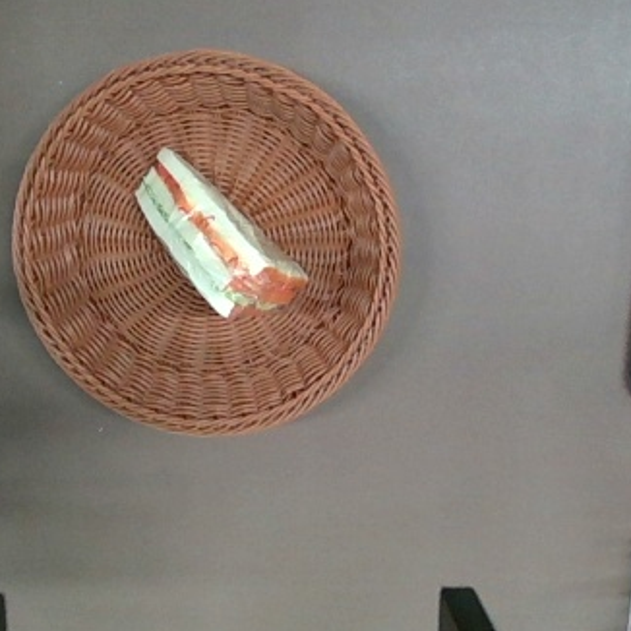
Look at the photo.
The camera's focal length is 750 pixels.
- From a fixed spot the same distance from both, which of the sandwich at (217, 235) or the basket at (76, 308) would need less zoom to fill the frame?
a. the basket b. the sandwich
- a
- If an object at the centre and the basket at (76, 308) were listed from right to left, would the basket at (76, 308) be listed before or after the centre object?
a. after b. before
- a
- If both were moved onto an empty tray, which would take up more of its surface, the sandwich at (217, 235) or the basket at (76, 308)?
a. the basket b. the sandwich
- a
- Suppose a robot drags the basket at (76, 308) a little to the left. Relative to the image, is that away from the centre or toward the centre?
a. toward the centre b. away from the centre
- b
